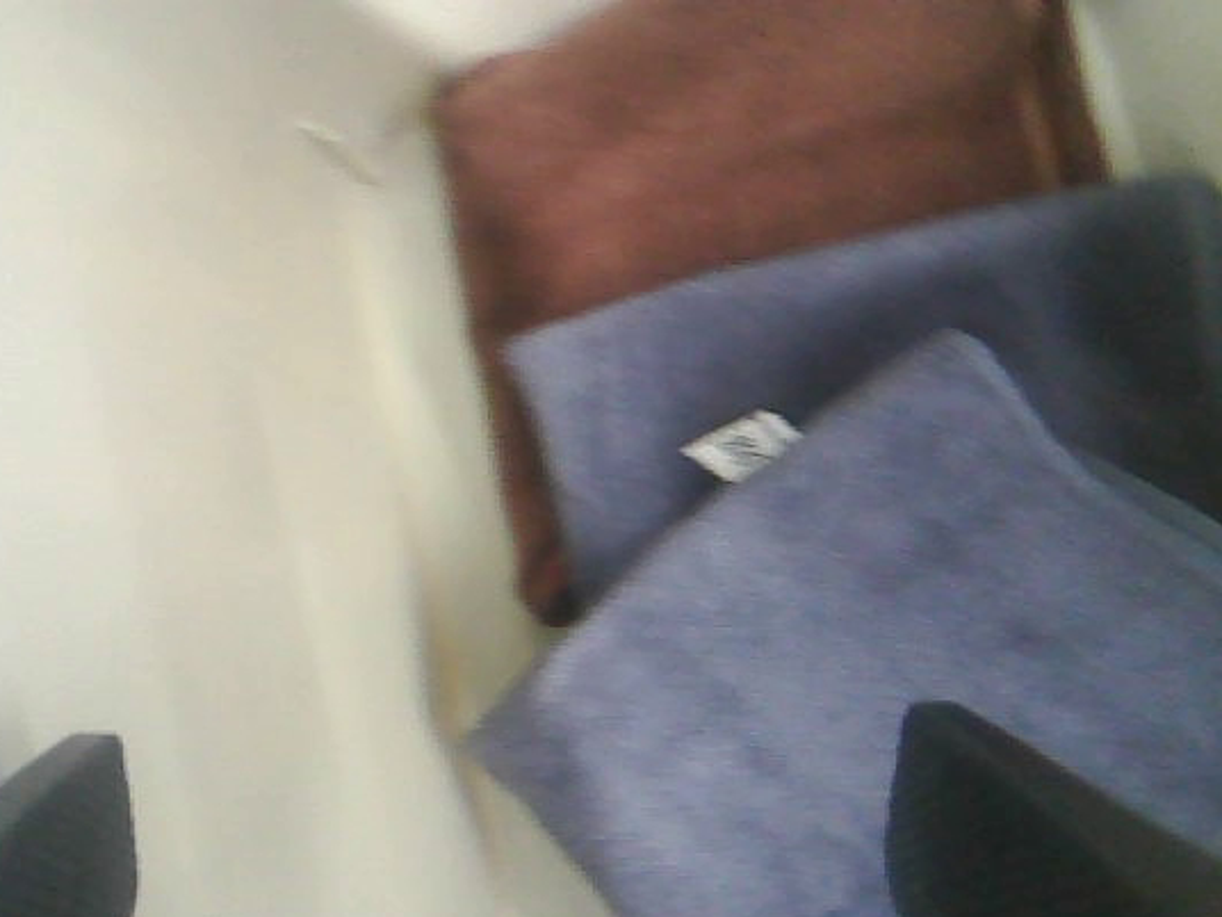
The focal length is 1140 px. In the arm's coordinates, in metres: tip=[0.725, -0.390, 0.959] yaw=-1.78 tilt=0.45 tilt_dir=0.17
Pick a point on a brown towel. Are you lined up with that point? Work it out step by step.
Brown towel: pixel (746, 138)
Spot straight below the gripper: (591, 680)
Gap right in the picture ~ 0.039 m
Gap up in the picture ~ 0.140 m
Picture right, in the arm's axes = (cos(yaw), sin(yaw)) = (cos(-1.78), sin(-1.78)) = (-0.208, -0.978)
Picture up, in the arm's axes = (-sin(yaw), cos(yaw)) = (0.978, -0.208)
Move = gap right * picture right + gap up * picture up = 0.039 * (-0.208, -0.978) + 0.140 * (0.978, -0.208) = (0.129, -0.067) m
New position = tip + move = (0.725, -0.390) + (0.129, -0.067) = (0.854, -0.457) m
Length of the move = sqrt(0.129**2 + (-0.067)**2) = 0.145 m
Lined up (within 0.02 m)? 0.145 >= 0.02, so no
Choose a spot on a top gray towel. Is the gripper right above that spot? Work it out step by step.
Top gray towel: pixel (837, 685)
Spot straight below the gripper: (591, 680)
Gap right in the picture ~ 0.054 m
Gap up in the picture ~ 0.000 m
Picture right, in the arm's axes = (cos(yaw), sin(yaw)) = (cos(-1.78), sin(-1.78)) = (-0.208, -0.978)
Picture up, in the arm's axes = (-sin(yaw), cos(yaw)) = (0.978, -0.208)
Move = gap right * picture right + gap up * picture up = 0.054 * (-0.208, -0.978) + 0.000 * (0.978, -0.208) = (-0.011, -0.053) m
New position = tip + move = (0.725, -0.390) + (-0.011, -0.053) = (0.714, -0.443) m
Length of the move = sqrt((-0.011)**2 + (-0.053)**2) = 0.054 m
Lined up (within 0.02 m)? 0.054 >= 0.02, so no
